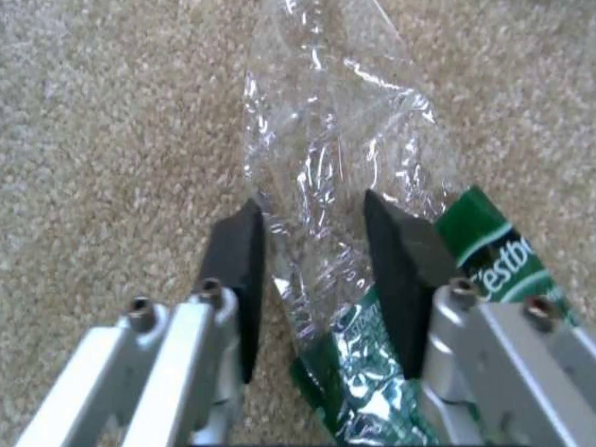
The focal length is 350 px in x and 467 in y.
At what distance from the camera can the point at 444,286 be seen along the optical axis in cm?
8.6

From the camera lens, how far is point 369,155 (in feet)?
0.481

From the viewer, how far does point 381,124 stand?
151 mm

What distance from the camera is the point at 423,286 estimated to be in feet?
0.282

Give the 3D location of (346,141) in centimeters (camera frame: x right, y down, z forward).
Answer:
(2.0, -2.6, 14.5)

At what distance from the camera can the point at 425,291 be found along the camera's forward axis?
86 millimetres

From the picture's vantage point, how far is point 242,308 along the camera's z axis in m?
0.089

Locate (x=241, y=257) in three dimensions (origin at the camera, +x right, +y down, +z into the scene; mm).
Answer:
(-16, 7, 97)

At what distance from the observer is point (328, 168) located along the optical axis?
0.466ft

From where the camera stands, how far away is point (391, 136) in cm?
14.8

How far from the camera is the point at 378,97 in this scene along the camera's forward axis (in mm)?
152
